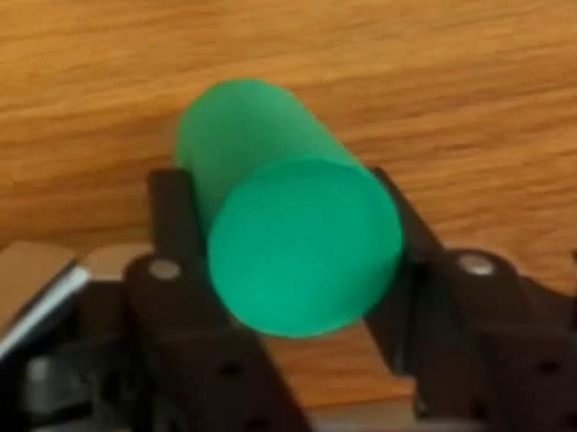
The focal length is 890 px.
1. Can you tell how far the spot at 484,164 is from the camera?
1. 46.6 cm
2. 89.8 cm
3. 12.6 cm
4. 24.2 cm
4
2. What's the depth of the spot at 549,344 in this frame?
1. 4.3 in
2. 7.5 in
1
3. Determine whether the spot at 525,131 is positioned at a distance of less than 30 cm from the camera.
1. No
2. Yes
2
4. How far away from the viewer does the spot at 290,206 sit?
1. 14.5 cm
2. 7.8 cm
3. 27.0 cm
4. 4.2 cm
1
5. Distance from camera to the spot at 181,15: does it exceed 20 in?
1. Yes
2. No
2
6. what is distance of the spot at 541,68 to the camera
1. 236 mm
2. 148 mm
1
